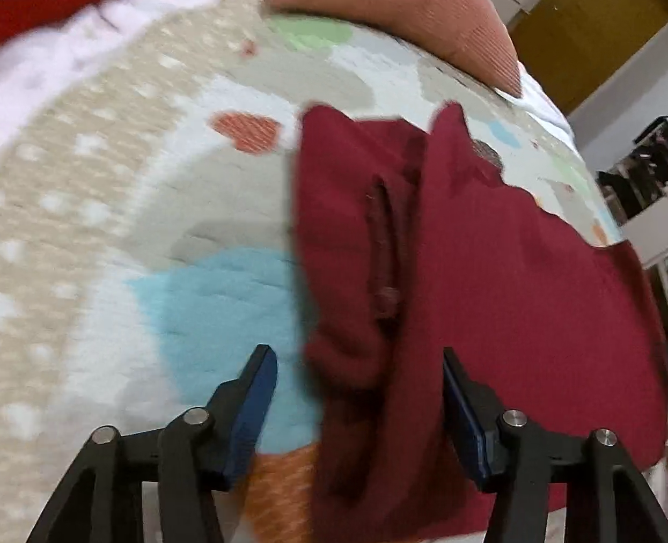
How far does the spot at pixel (337,404) lie from the point of view of this shot (inches)? Roughly is fine.
5
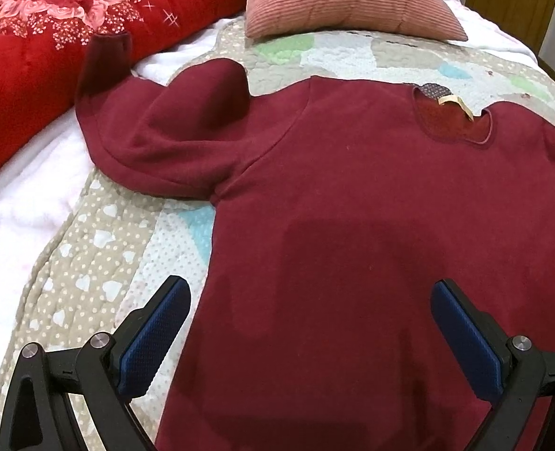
How far does the spot at pixel (162,63) lie from the point of view of this shot (inches)? Roughly is fine.
14
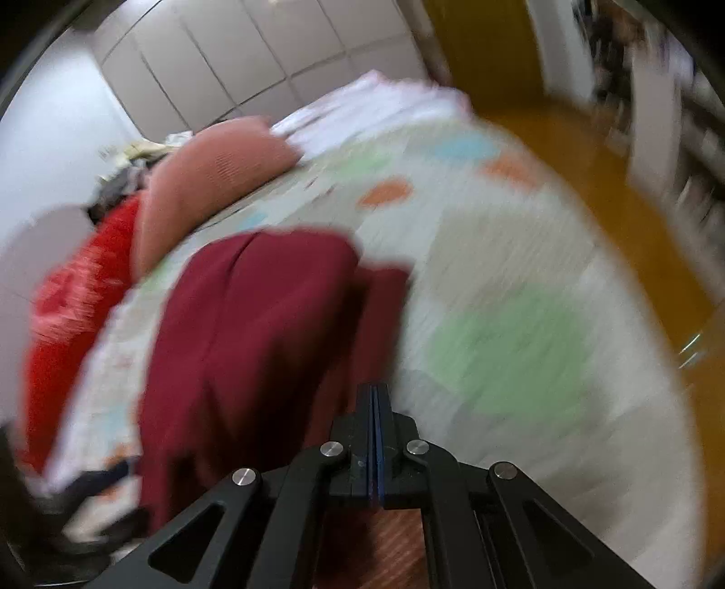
How far does the spot at pixel (183,389) lie from the point of view of this shot (inches)? Roughly is fine.
5
